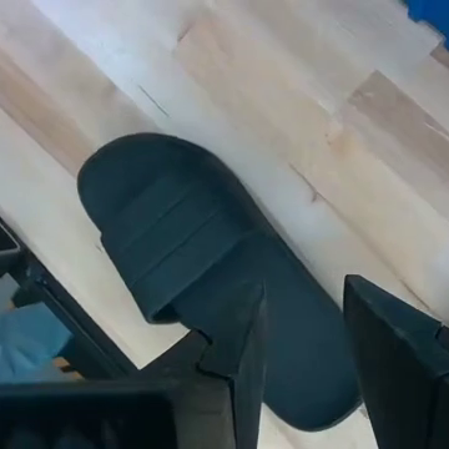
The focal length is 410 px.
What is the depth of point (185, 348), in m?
0.067
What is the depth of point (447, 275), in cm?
26.7
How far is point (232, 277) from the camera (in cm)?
23.6
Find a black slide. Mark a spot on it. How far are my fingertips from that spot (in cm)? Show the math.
Where the fingertips would meet: at (315, 292), depth: about 10.9 cm
Black slide: at (192, 242), depth: about 23.2 cm
Forward = object depth - fingertip depth = 23.2 - 10.9 = 12.3 cm
Right of the fingertips: about -5.8 cm
Down from the fingertips: about -0.7 cm
Straight-line distance = sqrt(forward^2 + right^2 + down^2) = sqrt(12.3^2 + (-5.8)^2 + (-0.7)^2) = 13.6 cm
